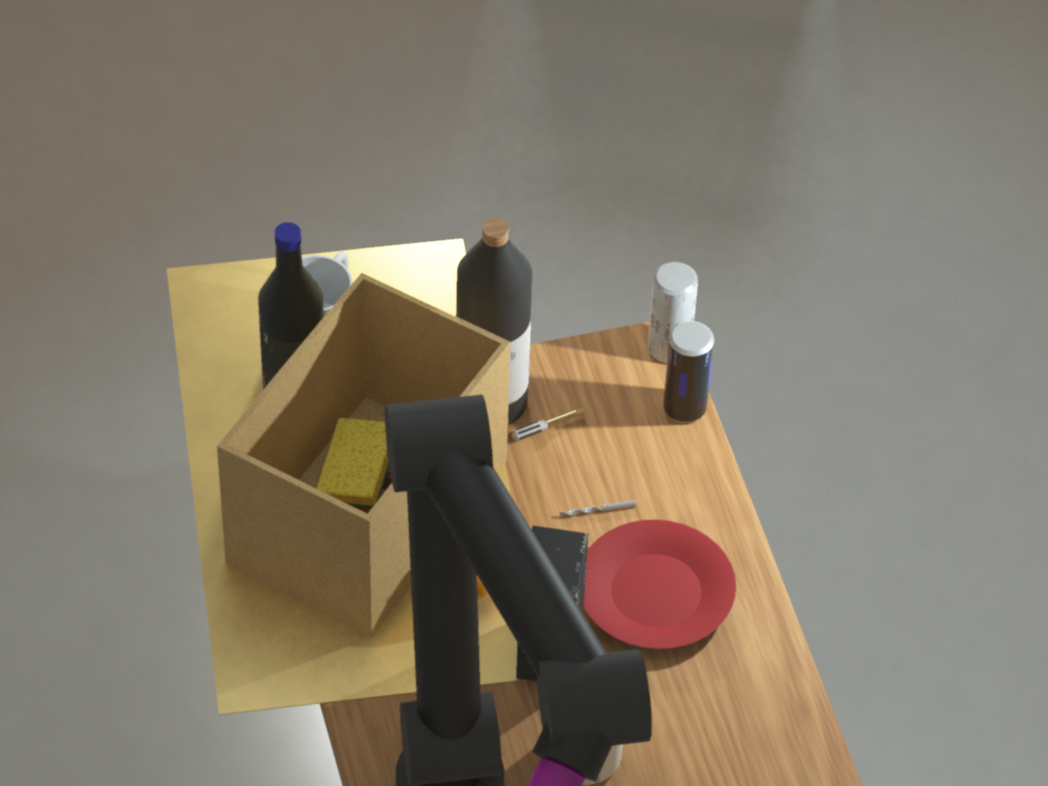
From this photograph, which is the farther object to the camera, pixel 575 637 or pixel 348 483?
pixel 348 483

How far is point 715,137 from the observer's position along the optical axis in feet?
17.65

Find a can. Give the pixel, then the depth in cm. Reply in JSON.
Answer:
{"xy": [670, 304], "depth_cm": 414.1}

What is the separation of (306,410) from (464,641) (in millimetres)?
489

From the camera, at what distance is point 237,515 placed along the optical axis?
3.93 metres

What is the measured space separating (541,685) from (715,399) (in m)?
1.68

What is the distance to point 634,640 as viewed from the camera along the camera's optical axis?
3.95 metres

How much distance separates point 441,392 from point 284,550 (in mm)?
294

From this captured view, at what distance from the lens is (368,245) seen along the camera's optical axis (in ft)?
17.14

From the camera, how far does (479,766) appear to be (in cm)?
373.3

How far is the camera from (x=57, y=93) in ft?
17.74

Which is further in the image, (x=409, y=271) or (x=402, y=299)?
(x=409, y=271)

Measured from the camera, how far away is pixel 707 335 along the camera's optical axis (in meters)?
4.08

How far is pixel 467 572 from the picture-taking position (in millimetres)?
3595

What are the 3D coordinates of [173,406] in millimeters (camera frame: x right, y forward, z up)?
(-506, 5019, -20)

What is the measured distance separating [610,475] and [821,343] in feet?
3.52

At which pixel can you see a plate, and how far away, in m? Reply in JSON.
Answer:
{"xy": [658, 583], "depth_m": 4.016}

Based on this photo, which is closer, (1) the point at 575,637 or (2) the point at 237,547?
(1) the point at 575,637

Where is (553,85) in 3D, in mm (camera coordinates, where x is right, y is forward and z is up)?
(46, 5443, 482)
